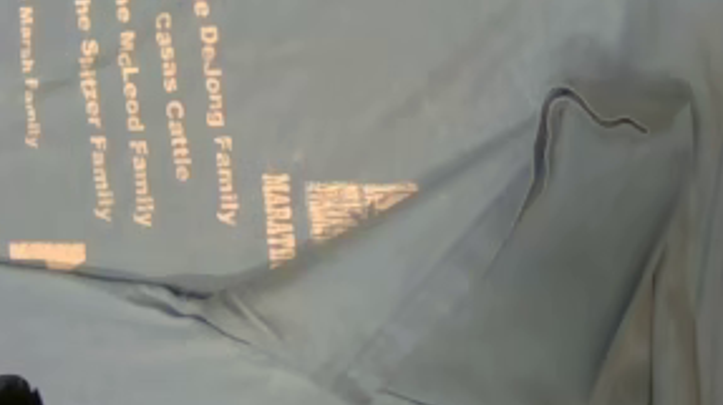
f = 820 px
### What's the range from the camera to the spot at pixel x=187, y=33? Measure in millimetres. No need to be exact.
approx. 352 mm

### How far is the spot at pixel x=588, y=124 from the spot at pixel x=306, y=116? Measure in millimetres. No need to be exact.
approx. 115 mm

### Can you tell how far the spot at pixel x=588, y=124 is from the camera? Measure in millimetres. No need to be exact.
approx. 313 mm

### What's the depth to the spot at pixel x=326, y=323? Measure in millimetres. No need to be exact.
approx. 355 mm

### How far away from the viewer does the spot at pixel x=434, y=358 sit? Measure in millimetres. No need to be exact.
approx. 344 mm

